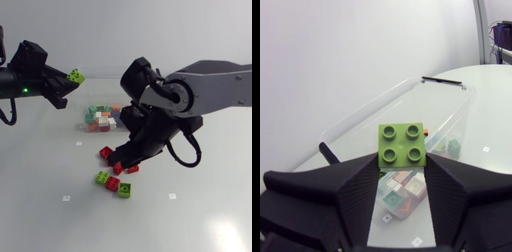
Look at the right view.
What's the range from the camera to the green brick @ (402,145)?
10.2 centimeters
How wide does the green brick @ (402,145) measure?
3.1 centimeters
